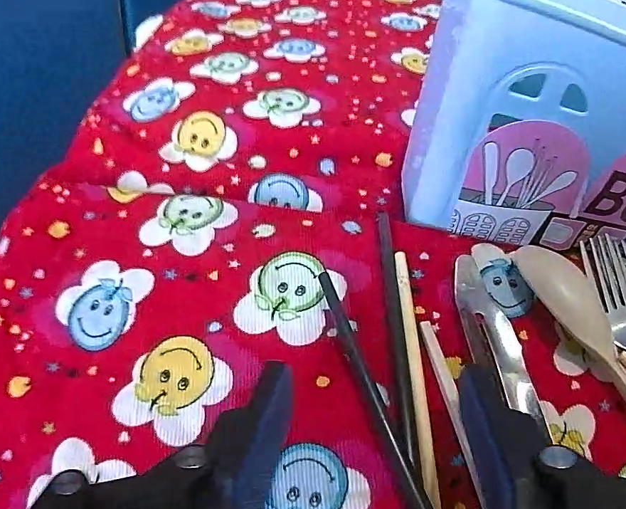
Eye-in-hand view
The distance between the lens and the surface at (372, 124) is 0.23 meters.
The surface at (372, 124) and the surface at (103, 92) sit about 0.17 meters from each other.
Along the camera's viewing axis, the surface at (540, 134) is 0.14 meters out.
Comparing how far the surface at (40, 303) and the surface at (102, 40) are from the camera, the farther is the surface at (102, 40).
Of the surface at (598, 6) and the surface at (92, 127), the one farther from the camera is the surface at (92, 127).
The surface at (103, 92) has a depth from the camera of 0.25 meters.
